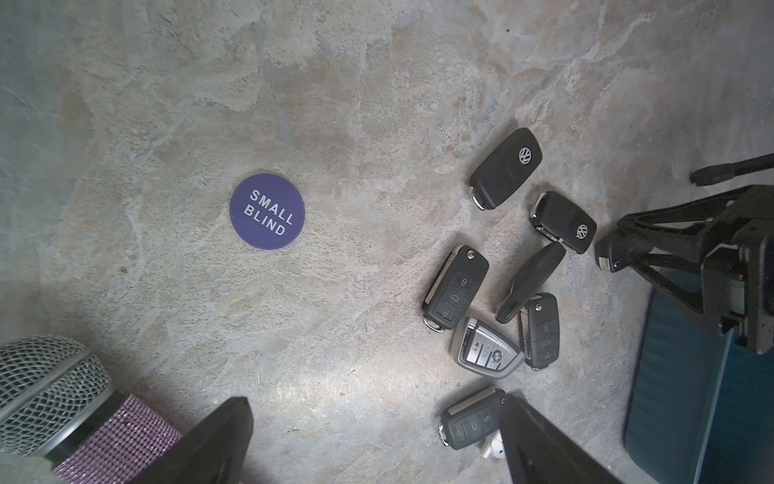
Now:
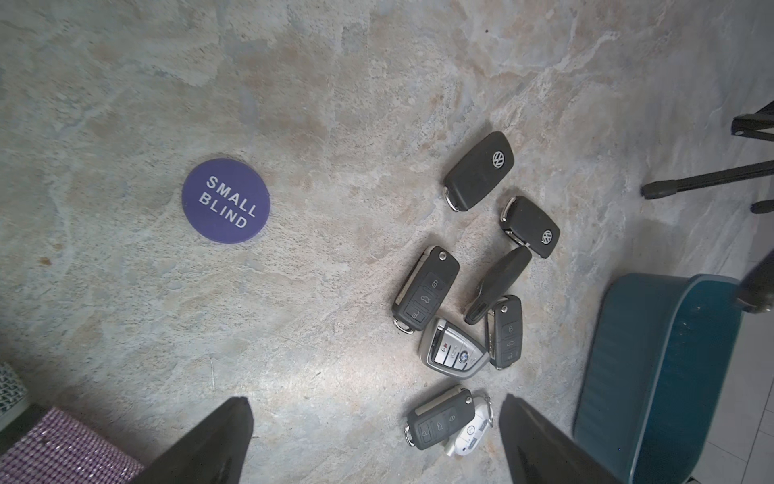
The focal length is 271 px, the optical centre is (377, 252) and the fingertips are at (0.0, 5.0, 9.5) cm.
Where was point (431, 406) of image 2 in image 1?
[464, 406]
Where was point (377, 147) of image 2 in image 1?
[402, 152]
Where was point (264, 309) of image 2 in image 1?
[301, 309]
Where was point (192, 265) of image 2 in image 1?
[238, 271]
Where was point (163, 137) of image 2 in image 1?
[213, 159]
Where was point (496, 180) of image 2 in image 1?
[523, 177]
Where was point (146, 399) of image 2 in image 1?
[202, 391]
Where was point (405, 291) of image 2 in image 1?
[434, 290]
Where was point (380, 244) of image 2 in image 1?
[408, 245]
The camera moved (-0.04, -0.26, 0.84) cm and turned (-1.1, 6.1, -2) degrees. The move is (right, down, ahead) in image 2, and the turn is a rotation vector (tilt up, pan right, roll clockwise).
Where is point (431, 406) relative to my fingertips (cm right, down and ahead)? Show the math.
In image 1: (464, 406)
Lens distortion: small
With the camera's turn undone = (464, 406) rotated by (1.1, -6.1, 2) degrees = (427, 398)
Shift in y = 398 - 406 = -8 px, too small to triangulate
Depth ≈ 23.6 cm
Right of the camera ≈ 4.7 cm
Down from the camera ≈ 12.5 cm
From the fingertips = (right, down, depth) - fingertips = (4.7, 12.5, 23.6) - (0.0, 5.0, 9.5) = (4.7, 7.5, 14.1) cm
Between the fingers? no
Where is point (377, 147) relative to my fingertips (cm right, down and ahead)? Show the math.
In image 1: (402, 152)
Lens distortion: small
With the camera's turn undone = (402, 152) rotated by (1.1, -6.1, 2) degrees = (377, 147)
Shift in x = 377 - 377 = 0 px, too small to triangulate
Depth ≈ 19.3 cm
Right of the camera ≈ 0.0 cm
Down from the camera ≈ -7.0 cm
From the fingertips = (right, down, depth) - fingertips = (0.0, -7.0, 19.3) - (0.0, 5.0, 9.5) = (0.0, -12.0, 9.8) cm
Between the fingers? no
